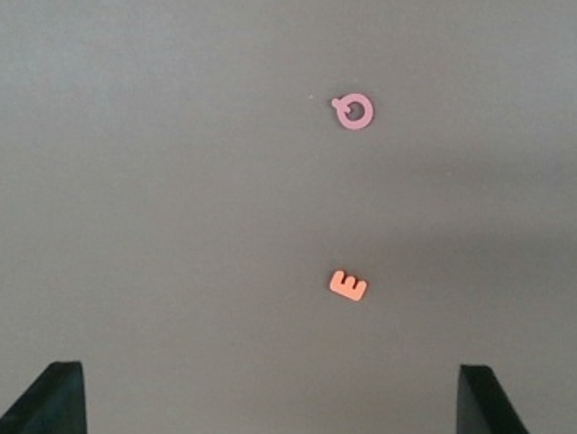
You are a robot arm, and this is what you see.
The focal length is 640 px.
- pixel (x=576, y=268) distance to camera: 24.0 inches
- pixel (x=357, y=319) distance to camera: 24.4 inches
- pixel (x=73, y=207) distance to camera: 23.8 inches
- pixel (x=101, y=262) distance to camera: 24.1 inches
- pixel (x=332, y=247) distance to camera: 23.9 inches
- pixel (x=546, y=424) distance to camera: 25.1 inches
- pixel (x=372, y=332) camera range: 24.5 inches
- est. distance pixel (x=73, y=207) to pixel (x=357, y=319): 11.4 inches
